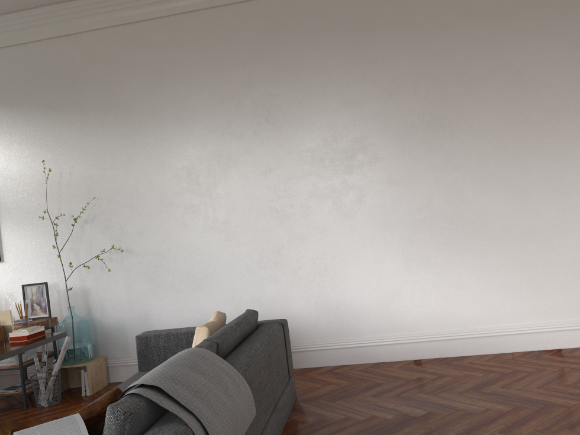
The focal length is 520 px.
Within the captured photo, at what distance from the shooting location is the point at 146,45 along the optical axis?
5.40 meters

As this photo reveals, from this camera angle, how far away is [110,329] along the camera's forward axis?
5.43 meters

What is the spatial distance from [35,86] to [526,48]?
491 centimetres

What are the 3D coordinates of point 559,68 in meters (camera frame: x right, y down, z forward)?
(2.44, -1.35, 4.80)

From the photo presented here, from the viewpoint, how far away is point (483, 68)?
4.90 m

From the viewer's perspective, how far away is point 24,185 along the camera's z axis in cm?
559

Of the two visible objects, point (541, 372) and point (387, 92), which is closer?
point (541, 372)

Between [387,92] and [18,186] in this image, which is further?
[18,186]

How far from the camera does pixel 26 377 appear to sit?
17.6 ft

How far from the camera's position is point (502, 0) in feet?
16.0

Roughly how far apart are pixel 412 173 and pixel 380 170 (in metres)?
0.29

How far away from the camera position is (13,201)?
5.61 meters

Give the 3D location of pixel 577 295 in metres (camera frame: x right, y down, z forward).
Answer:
(2.61, 0.71, 4.75)

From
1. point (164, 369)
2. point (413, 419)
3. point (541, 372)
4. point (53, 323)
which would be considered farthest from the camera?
point (53, 323)

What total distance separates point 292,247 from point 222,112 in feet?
4.98

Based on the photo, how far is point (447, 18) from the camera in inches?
195

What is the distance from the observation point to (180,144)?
5.34 m

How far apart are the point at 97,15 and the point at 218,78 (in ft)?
4.79

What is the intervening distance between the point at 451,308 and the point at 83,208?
3.70m

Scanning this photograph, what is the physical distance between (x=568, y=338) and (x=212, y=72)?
4202 millimetres

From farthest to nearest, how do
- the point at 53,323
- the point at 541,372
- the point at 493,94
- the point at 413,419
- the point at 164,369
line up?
the point at 53,323 → the point at 493,94 → the point at 541,372 → the point at 413,419 → the point at 164,369

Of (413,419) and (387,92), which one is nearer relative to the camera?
(413,419)

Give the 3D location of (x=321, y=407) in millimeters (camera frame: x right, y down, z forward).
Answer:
(233, 1424, 3897)
